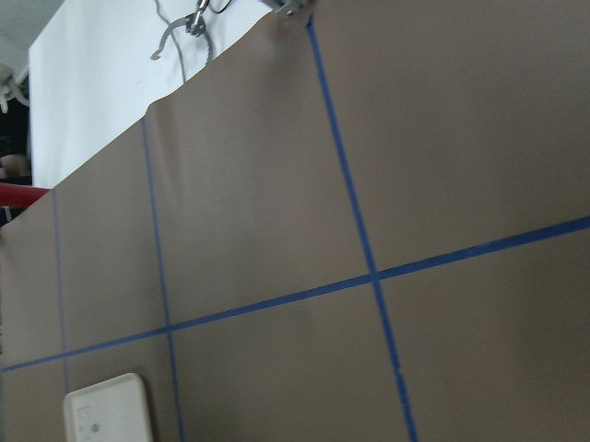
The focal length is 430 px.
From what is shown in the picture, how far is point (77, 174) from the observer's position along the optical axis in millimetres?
970

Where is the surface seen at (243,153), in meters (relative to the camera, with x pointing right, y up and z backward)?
(-0.077, 0.098, -0.630)

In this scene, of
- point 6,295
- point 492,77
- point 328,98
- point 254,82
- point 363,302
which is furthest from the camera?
point 6,295

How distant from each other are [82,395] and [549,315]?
877 mm

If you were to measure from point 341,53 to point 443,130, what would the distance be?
0.174 meters

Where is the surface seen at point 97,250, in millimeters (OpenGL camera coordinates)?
(-414, -63, -887)

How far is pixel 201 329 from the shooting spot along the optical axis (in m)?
0.661

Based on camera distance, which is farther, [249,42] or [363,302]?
[249,42]

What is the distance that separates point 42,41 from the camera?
143.3 centimetres

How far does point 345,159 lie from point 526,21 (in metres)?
0.227

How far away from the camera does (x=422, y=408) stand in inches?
17.16

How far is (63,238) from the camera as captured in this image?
99.5 centimetres

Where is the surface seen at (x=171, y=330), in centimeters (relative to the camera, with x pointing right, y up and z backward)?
(-20.6, -18.4, -70.8)

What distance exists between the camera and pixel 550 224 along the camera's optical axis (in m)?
0.377

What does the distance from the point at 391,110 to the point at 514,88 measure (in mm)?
128

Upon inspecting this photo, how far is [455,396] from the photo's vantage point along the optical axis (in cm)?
41.6

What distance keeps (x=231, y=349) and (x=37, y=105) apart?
124.6 cm

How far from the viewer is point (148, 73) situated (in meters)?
1.002

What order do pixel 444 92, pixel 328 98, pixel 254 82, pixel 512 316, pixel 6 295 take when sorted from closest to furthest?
pixel 512 316 → pixel 444 92 → pixel 328 98 → pixel 254 82 → pixel 6 295

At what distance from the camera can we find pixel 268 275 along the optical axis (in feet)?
1.907

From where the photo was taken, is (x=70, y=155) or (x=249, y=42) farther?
(x=70, y=155)

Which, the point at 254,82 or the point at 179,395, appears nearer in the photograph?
the point at 254,82

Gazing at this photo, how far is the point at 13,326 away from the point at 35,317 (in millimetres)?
153
